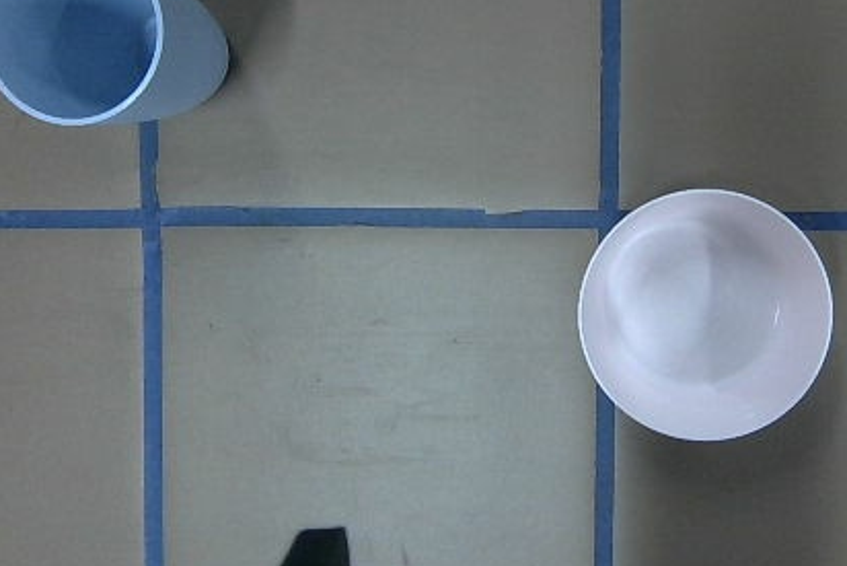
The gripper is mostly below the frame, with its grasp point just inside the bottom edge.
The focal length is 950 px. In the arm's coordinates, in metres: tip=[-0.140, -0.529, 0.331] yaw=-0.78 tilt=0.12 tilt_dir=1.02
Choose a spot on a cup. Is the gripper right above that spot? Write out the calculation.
Cup: pixel (91, 38)
Spot straight below the gripper: (608, 314)
Gap right in the picture ≈ -0.252 m
Gap up in the picture ≈ 0.143 m
Picture right, in the arm's axes = (cos(yaw), sin(yaw)) = (cos(-0.78), sin(-0.78)) = (0.711, -0.703)
Picture up, in the arm's axes = (-sin(yaw), cos(yaw)) = (0.703, 0.711)
Move = gap right × picture right + gap up × picture up = -0.252 × (0.711, -0.703) + 0.143 × (0.703, 0.711) = (-0.079, 0.279) m
New position = tip + move = (-0.140, -0.529) + (-0.079, 0.279) = (-0.219, -0.250) m
Length of the move = √((-0.079)² + 0.279²) = 0.290 m
Lined up (within 0.02 m)? 0.290 ≥ 0.02, so no
